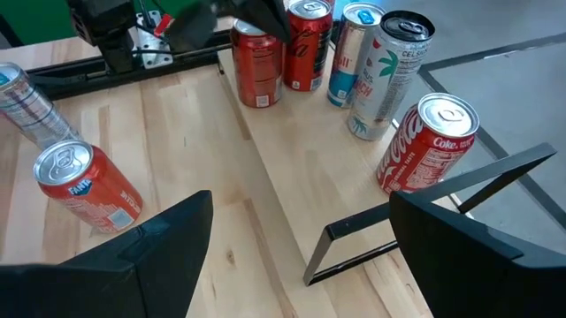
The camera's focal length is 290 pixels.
Query: If the camera image were mistakenly flipped horizontally, would the blue Red Bull can near (363,13) appear to the right or left of the gripper?
Result: Left.
Query: If a vertical line is drawn on the image halfway between the red cola can near (256,47) and the blue Red Bull can near (363,13), is the red cola can near (256,47) to its left or right?
Result: Left.
